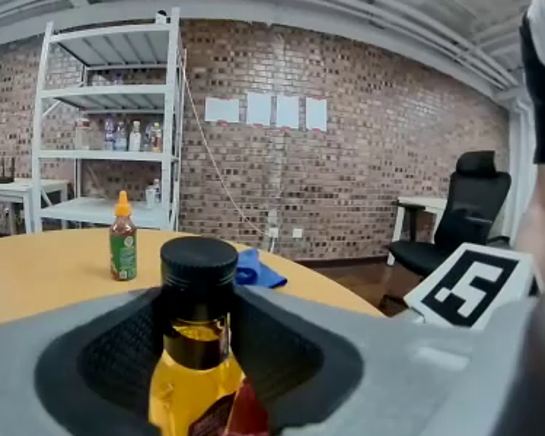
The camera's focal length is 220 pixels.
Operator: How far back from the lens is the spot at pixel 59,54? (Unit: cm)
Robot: 107 centimetres
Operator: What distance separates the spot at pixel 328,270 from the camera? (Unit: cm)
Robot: 237 centimetres
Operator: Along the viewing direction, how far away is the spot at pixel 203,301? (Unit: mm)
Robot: 86 millimetres
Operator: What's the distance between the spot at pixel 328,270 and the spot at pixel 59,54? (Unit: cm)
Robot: 355 centimetres
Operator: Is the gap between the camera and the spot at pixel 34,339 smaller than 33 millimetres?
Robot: no
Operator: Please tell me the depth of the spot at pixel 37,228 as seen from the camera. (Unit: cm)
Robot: 95 centimetres
